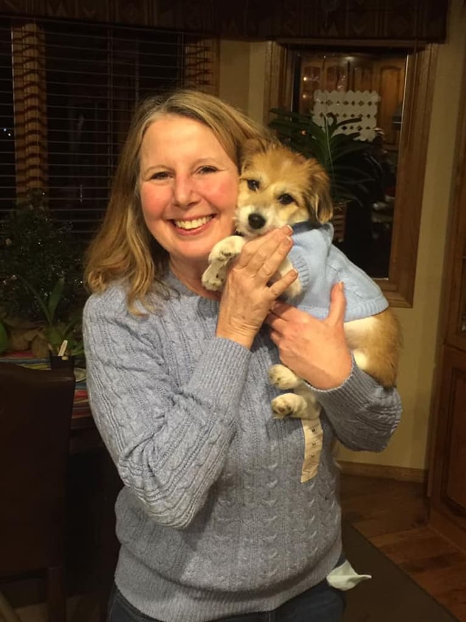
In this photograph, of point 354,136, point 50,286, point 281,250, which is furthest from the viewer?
point 354,136

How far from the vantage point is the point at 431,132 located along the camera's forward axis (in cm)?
321

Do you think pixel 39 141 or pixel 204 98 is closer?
pixel 204 98

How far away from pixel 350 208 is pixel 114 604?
2681 millimetres

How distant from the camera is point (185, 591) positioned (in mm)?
1094

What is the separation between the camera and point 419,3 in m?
3.03

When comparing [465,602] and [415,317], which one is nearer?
[465,602]

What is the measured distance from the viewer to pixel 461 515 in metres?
2.96

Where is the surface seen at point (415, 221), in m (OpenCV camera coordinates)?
(0.97, -0.48, 3.32)

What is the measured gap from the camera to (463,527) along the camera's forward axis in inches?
116

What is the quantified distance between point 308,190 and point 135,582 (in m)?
0.87

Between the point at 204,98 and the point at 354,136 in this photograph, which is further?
the point at 354,136

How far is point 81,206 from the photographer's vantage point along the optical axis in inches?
134

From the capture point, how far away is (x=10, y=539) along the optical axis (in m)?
1.95

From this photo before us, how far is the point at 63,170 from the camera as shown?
333 centimetres

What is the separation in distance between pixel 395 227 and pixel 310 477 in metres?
2.53

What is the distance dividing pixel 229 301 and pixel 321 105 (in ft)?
8.48

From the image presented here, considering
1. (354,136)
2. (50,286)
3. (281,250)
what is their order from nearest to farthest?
(281,250) → (50,286) → (354,136)

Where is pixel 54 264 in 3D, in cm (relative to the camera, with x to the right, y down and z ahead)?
(-71, -19, 247)

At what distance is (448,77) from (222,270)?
254 centimetres

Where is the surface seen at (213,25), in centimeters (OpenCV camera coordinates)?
(-10, -144, 315)

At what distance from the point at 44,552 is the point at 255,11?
2.66m

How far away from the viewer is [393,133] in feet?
11.0
